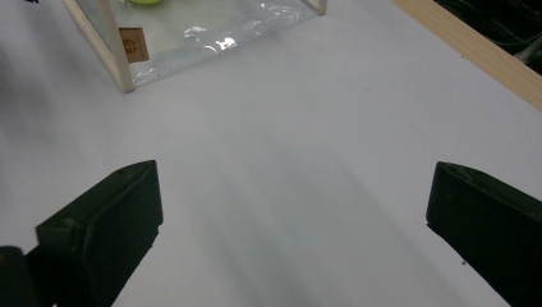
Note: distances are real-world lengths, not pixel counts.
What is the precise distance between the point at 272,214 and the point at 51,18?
31.4 cm

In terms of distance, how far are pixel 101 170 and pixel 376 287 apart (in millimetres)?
226

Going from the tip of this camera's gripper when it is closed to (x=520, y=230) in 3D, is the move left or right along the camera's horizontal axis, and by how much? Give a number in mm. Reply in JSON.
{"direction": "right", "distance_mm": 48}

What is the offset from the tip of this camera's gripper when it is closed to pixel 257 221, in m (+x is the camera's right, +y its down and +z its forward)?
(-0.019, 0.046, 0.099)

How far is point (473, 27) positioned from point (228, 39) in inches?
63.10

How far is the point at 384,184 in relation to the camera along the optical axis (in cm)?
23.6

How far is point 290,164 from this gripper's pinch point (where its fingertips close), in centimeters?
12.5

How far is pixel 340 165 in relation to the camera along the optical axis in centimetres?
24.1

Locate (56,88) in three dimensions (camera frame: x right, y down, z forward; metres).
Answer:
(-0.196, -0.059, 0.253)

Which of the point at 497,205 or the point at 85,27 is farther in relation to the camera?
the point at 85,27

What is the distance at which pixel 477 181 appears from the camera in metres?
0.075

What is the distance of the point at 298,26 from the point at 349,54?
7.0 cm

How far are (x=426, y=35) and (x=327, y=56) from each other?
0.457ft

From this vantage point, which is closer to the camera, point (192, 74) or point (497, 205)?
point (497, 205)

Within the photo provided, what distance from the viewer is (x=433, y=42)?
13.15 inches

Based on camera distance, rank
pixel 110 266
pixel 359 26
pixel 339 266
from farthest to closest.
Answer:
1. pixel 359 26
2. pixel 339 266
3. pixel 110 266

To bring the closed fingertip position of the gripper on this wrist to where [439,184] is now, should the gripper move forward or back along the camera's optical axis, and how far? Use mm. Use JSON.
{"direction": "back", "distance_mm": 29}

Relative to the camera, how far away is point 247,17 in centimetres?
32.6

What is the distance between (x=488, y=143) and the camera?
0.876 feet

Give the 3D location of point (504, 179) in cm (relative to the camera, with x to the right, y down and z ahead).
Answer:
(21.1, 2.4, 24.9)

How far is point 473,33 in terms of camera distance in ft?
1.255

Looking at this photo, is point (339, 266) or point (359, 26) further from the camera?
point (359, 26)

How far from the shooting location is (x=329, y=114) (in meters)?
0.267

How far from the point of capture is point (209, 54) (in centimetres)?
29.1

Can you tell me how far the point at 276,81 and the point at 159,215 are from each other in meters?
0.220

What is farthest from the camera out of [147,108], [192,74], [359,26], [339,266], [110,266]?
[359,26]

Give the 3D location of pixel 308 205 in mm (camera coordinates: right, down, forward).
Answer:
(30, 41, 221)
